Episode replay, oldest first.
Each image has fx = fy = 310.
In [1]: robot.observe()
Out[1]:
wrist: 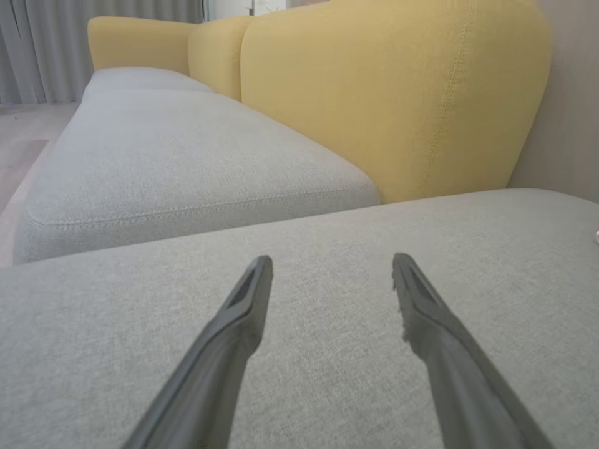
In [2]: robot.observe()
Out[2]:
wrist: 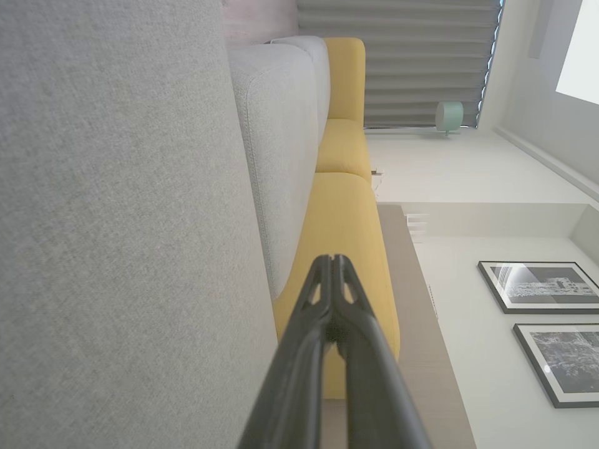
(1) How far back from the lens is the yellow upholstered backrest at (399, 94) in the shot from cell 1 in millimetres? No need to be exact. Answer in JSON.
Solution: {"answer_mm": 559}
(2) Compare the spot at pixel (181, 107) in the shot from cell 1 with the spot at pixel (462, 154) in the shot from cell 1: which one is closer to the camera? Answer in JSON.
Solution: {"answer": "spot at pixel (462, 154) in the shot from cell 1"}
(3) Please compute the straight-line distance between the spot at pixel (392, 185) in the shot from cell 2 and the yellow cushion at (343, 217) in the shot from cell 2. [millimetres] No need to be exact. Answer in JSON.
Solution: {"answer_mm": 1139}
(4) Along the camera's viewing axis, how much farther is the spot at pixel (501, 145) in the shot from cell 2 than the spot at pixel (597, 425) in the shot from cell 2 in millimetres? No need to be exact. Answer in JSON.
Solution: {"answer_mm": 1987}
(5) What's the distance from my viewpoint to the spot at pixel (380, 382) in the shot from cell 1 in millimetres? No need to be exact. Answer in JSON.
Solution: {"answer_mm": 147}
